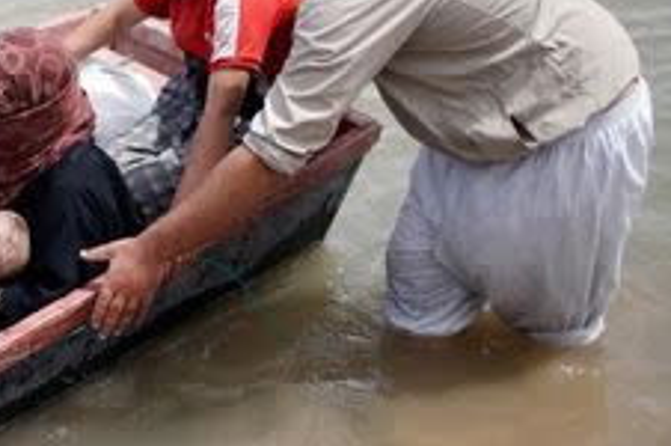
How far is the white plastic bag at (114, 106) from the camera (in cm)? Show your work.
Edge pixels: (96, 140), (158, 83)
Actual span ≈ 30.8 cm
Span in the image = √((158 - 96)² + (140 - 83)²) = 84 px
Focal length ≈ 1140 px
Distance = focal length · actual span / span in the image = 1140 · 30.8 / 84 = 418.0 cm
